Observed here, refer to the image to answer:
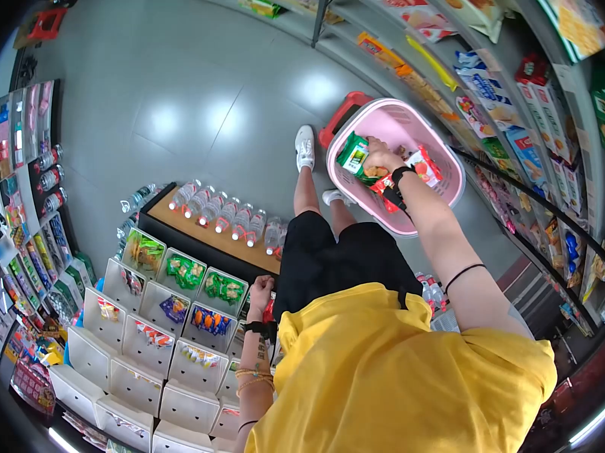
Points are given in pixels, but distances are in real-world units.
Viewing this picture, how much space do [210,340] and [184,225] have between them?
0.616 m

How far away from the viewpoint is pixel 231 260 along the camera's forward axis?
115.7 centimetres

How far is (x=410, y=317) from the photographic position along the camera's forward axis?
0.411 m

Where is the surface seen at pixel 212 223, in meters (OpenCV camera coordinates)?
(-0.490, -0.015, 1.204)

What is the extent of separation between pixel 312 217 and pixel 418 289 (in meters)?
0.475

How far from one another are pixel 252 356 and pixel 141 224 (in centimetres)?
91.3

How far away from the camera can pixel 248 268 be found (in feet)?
3.857

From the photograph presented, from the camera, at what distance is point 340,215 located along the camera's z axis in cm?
116.7

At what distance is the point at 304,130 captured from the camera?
1163mm

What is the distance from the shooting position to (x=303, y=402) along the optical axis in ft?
0.814

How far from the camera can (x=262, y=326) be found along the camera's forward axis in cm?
60.8

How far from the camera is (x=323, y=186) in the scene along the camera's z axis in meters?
1.362

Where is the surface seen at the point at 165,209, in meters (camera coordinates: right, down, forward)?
(-0.737, -0.086, 1.098)

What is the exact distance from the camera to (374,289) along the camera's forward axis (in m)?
0.493

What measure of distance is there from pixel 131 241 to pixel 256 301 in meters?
0.759

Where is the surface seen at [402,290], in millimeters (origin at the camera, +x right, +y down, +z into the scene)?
(240, 156, 510)

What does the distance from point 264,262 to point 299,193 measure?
0.422 m

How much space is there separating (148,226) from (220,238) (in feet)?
1.314
